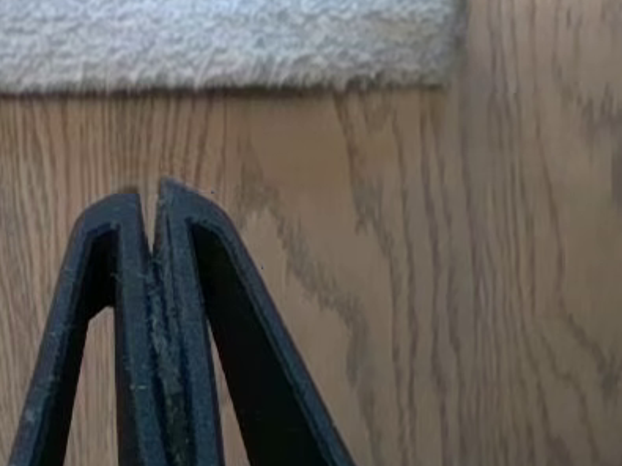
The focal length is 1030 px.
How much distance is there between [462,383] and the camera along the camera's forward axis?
555 mm

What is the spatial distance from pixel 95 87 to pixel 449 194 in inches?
7.24

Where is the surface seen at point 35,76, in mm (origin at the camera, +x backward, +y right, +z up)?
(-464, -129, 74)

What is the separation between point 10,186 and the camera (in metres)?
0.488

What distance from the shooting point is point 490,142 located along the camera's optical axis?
1.744ft

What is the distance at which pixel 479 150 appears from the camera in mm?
532

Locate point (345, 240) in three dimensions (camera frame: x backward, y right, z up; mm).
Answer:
(-527, 14, -4)

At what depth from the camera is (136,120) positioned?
1.625 ft

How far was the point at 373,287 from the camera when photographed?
53.5 cm

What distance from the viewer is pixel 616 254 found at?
0.556 meters

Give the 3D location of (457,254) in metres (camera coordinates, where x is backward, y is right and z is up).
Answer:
(-0.540, 0.069, -0.012)

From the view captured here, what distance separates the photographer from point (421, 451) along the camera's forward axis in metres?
0.558

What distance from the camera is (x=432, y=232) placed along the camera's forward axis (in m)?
0.535
